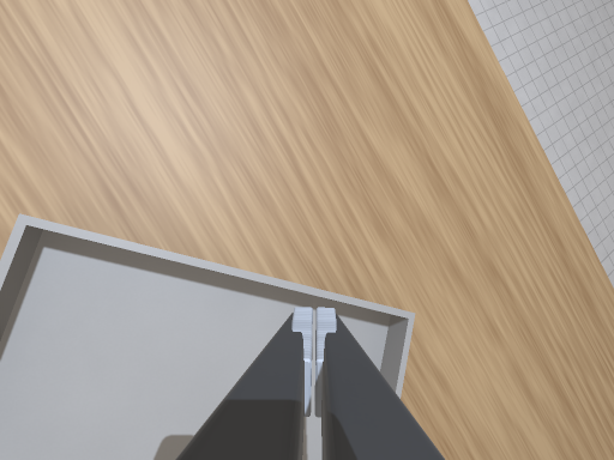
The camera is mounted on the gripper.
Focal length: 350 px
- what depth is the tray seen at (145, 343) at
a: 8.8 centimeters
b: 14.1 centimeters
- b
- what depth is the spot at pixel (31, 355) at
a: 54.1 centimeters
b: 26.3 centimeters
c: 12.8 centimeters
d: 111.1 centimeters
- c
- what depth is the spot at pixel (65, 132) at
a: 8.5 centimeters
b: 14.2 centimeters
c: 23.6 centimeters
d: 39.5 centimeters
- b
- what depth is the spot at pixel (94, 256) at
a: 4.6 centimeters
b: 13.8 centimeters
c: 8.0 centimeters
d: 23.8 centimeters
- b
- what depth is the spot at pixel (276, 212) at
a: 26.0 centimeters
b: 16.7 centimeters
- b
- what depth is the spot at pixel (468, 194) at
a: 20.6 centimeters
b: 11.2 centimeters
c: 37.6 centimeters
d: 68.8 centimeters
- a
